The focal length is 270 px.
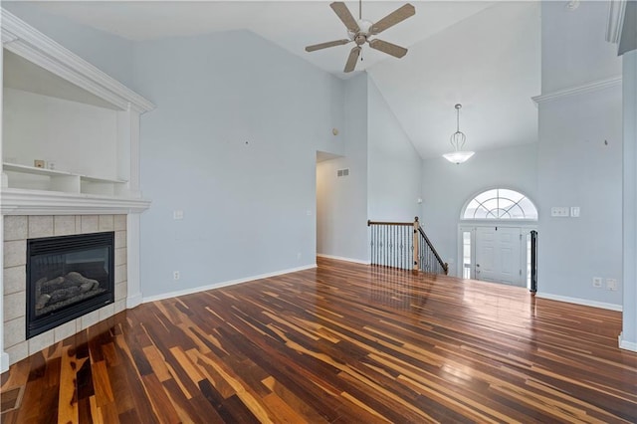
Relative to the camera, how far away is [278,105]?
17.5ft

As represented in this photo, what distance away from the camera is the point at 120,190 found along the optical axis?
3.44m

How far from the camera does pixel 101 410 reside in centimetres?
170

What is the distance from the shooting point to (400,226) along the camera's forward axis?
20.7 ft

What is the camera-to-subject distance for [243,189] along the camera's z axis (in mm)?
4758

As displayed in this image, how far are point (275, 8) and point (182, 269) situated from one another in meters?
4.25

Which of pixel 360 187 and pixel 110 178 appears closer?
pixel 110 178

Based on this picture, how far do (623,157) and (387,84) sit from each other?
16.3 ft

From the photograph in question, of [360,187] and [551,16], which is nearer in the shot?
[551,16]

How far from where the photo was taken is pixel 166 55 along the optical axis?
389 centimetres

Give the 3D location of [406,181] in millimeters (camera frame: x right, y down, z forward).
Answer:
(2566, -884, 7934)

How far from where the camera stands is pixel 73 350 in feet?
8.06

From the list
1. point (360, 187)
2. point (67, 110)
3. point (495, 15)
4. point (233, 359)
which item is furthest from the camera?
point (360, 187)

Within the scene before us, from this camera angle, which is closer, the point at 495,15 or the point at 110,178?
the point at 110,178

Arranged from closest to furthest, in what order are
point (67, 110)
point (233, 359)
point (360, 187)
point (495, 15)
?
1. point (233, 359)
2. point (67, 110)
3. point (495, 15)
4. point (360, 187)

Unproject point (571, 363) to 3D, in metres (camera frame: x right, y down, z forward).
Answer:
(2.05, 1.23, 2.21)

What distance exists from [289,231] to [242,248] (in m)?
1.09

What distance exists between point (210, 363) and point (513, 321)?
3.14 metres

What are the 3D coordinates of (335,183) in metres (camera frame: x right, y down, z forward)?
(0.45, -0.74, 7.09)

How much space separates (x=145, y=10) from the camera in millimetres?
3199

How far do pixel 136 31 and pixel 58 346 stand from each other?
3.69 meters

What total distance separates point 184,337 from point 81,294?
132 cm

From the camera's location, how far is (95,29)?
3.21m
